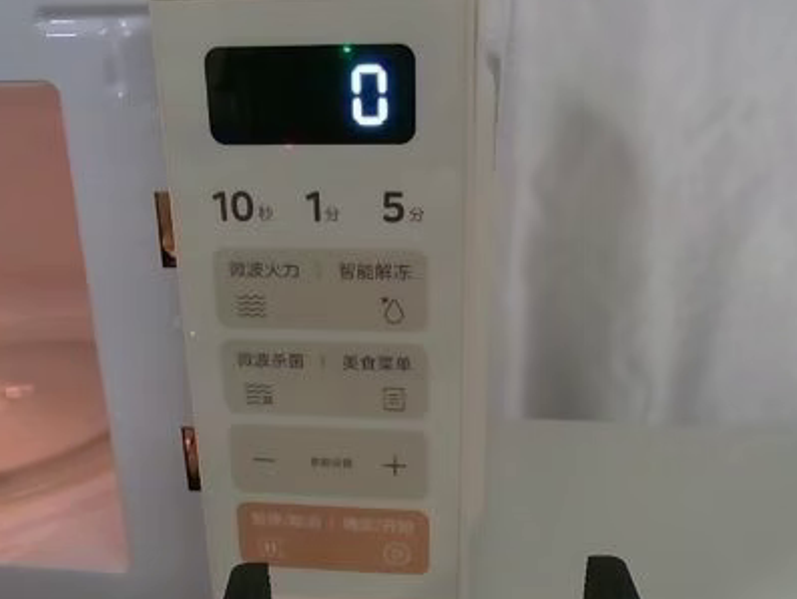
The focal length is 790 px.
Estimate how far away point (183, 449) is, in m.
0.24
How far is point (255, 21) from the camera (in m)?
0.19
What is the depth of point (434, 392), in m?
0.22
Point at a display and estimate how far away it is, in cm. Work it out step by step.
Position in the image: (286, 93)
Endpoints: (207, 94), (414, 94)
Size in pixels = 414 − 207 = 207 px
True size ≈ 5.2 cm
Depth = focal length × true size / size in pixels = 790 × 5.2 / 207 = 19.8 cm
